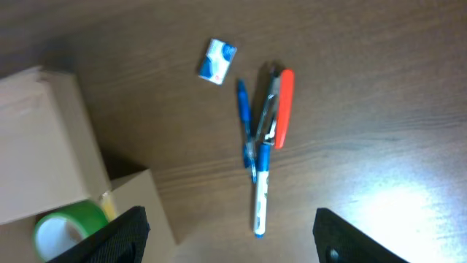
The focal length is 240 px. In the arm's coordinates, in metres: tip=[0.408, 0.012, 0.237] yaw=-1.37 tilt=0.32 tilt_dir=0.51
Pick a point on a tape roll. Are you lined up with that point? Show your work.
Tape roll: at (62, 229)
Going straight down, the gripper lands at: (249, 135)
Gap right in the picture ≈ -0.303 m
Gap up in the picture ≈ -0.162 m
Picture right, in the arm's axes = (cos(yaw), sin(yaw)) = (cos(-1.37), sin(-1.37)) = (0.199, -0.980)
Picture up, in the arm's axes = (-sin(yaw), cos(yaw)) = (0.980, 0.199)
Move = gap right * picture right + gap up * picture up = -0.303 * (0.199, -0.980) + (-0.162) * (0.980, 0.199) = (-0.219, 0.265) m
Goal = tip + move = (0.408, 0.012) + (-0.219, 0.265) = (0.189, 0.277) m
Distance to move = sqrt((-0.219)^2 + 0.265^2) = 0.344 m
Lined up (within 0.02 m)? 0.344 >= 0.02, so no
